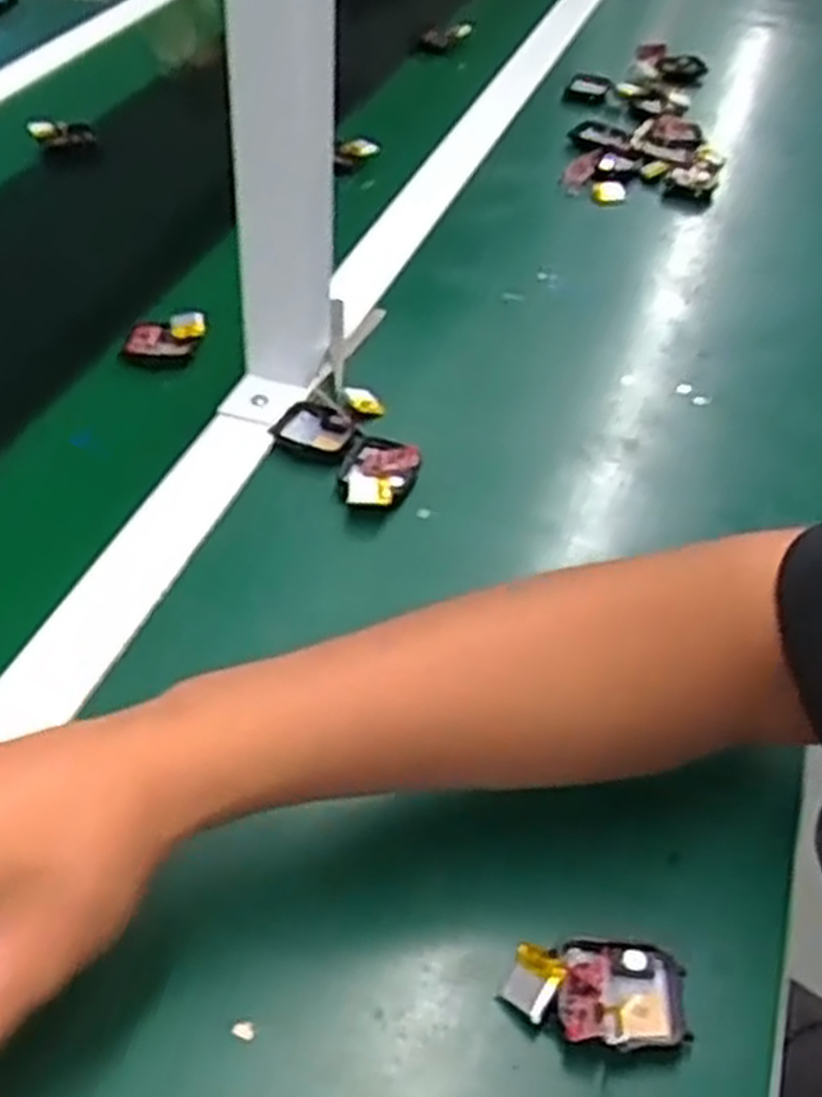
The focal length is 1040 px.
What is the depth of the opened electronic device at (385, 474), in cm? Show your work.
Endpoints: (338, 475), (418, 475)
Real size: about 4.4 cm
Size in the image = 418 - 338 = 80 px
Distance = focal length * real size / size in the image = 1040 * 4.4 / 80 = 57.2 cm
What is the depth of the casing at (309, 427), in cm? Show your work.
Endpoints: (271, 430), (358, 430)
Real size: about 5.0 cm
Size in the image = 358 - 271 = 87 px
Distance = focal length * real size / size in the image = 1040 * 5.0 / 87 = 59.8 cm
